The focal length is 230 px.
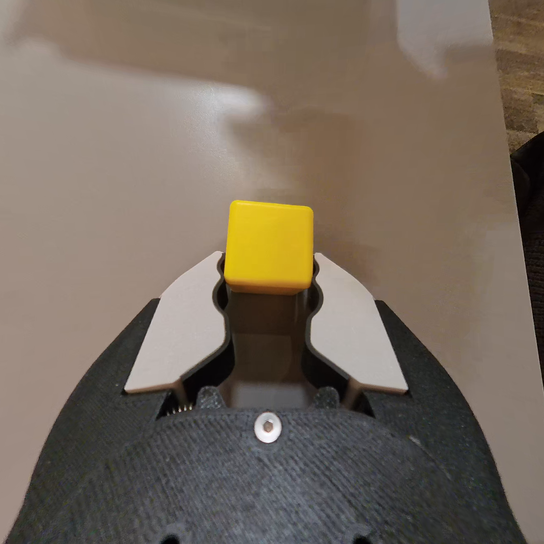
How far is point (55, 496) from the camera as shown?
43 millimetres

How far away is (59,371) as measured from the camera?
12.5 centimetres

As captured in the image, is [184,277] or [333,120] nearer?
[184,277]

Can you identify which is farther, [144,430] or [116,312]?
[116,312]

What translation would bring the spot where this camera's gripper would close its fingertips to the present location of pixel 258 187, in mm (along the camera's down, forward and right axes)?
(-49, 15, -8)

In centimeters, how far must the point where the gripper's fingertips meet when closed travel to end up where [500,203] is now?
18.5

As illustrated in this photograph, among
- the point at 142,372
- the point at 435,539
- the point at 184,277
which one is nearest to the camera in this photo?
the point at 435,539

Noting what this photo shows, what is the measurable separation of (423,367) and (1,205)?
0.23m

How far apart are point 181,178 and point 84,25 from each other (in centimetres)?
14.3

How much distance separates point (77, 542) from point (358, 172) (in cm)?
20.0

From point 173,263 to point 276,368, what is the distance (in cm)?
9.1

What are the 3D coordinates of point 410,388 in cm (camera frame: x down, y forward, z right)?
(3.1, 6.1, 3.7)

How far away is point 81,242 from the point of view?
140 millimetres

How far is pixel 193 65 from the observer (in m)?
0.17

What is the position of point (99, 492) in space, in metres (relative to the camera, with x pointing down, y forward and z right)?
(0.040, 0.041, -0.031)

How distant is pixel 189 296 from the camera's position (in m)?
0.09

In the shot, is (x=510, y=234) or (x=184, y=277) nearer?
(x=184, y=277)

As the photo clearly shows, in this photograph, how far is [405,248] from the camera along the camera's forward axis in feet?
0.53

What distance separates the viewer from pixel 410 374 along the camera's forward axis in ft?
0.21

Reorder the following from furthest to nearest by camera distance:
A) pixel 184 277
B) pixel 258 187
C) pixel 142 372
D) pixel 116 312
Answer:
pixel 258 187
pixel 116 312
pixel 184 277
pixel 142 372

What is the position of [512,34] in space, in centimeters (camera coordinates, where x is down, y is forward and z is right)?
(-130.5, 125.4, 131.9)

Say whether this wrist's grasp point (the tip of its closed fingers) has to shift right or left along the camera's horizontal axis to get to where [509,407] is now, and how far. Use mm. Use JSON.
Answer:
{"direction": "right", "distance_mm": 153}

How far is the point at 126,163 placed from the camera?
15.2cm

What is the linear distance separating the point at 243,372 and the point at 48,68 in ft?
0.81

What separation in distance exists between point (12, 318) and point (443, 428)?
0.20m

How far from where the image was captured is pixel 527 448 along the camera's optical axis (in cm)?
14.2

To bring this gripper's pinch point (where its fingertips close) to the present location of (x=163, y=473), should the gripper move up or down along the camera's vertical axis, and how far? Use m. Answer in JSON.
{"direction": "down", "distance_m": 0.048}
